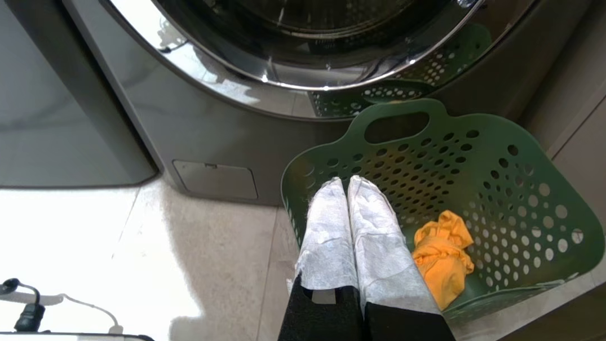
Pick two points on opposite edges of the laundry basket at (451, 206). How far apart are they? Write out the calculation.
Physical size ≈ 38.5 cm
Opposite edges: (326, 143), (584, 274)
Size in the image = √((584 - 326)² + (274 - 143)²) = 289 px
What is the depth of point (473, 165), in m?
0.639
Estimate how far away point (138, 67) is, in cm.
53.8
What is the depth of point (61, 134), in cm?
70.3
